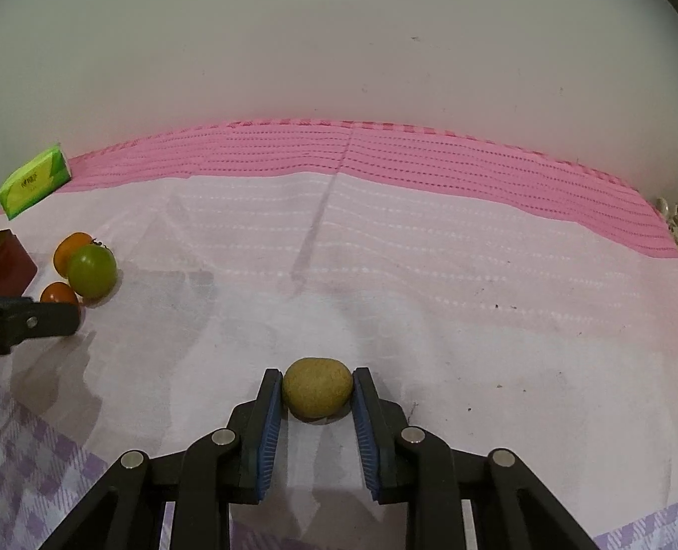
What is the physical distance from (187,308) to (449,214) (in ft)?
0.612

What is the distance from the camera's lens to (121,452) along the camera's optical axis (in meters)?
0.094

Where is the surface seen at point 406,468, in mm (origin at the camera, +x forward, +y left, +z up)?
(68, -19, -50)

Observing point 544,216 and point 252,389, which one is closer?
point 252,389

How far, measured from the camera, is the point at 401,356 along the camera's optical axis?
133mm

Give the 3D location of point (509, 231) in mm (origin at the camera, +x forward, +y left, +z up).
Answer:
(206, -129, 35)

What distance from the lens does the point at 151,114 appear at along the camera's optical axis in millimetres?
359

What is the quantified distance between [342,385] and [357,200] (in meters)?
0.149

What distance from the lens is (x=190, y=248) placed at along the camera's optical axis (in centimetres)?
19.0

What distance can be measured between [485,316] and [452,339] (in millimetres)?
27

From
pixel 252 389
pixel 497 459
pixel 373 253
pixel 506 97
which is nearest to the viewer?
pixel 497 459

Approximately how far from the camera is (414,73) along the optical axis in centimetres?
30.2

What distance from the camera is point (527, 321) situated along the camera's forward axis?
148 millimetres

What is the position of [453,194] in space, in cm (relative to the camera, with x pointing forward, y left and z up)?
(23.6, -9.5, 6.7)

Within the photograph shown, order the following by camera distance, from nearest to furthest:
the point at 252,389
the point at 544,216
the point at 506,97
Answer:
the point at 252,389 → the point at 544,216 → the point at 506,97

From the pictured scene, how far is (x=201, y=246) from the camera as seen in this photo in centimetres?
19.0

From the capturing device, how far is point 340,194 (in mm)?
226

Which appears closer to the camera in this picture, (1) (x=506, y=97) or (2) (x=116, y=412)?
(2) (x=116, y=412)

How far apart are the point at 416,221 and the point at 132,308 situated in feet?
0.631

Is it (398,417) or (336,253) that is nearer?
(398,417)

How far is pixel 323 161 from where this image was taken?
0.271 m

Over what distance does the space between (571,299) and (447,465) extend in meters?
0.163
